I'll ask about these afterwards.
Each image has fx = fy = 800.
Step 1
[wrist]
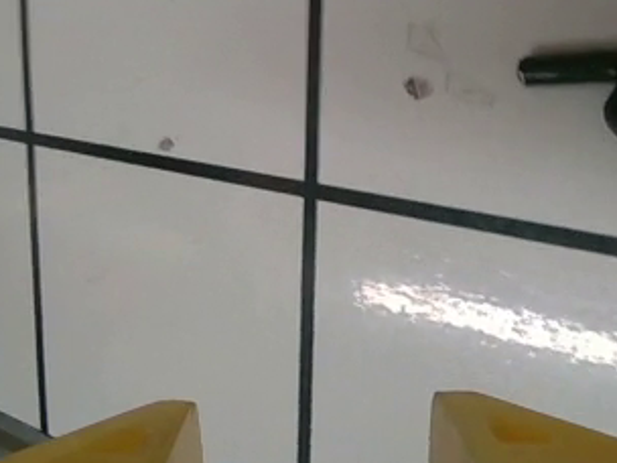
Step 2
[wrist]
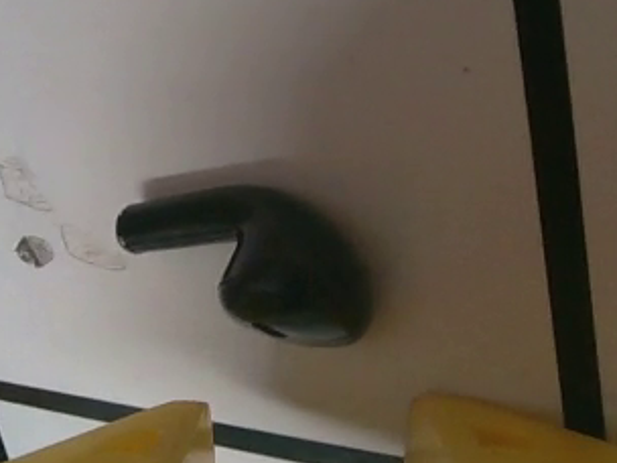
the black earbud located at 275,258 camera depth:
8 centimeters
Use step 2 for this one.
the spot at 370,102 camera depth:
8 centimeters
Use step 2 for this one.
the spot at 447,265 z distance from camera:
8 centimeters
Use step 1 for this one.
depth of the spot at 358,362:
19 centimeters
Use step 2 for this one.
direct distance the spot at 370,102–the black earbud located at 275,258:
2 centimeters
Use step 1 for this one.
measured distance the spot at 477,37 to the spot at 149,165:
10 centimeters
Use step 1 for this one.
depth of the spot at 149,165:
21 centimeters
